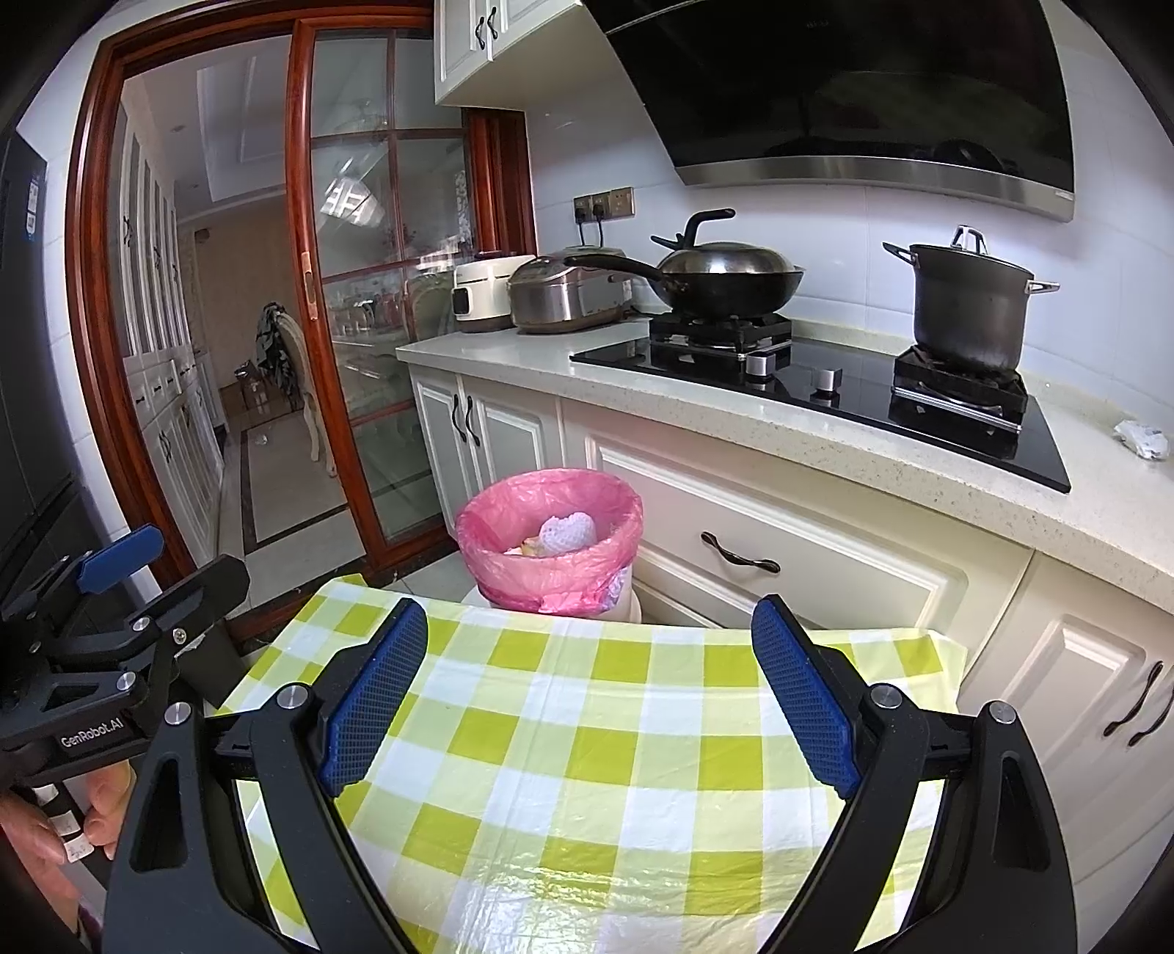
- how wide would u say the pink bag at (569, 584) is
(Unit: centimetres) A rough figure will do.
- 22 cm
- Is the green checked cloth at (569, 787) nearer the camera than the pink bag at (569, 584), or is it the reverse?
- the green checked cloth
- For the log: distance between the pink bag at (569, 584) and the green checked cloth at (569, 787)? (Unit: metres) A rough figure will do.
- 0.24 m
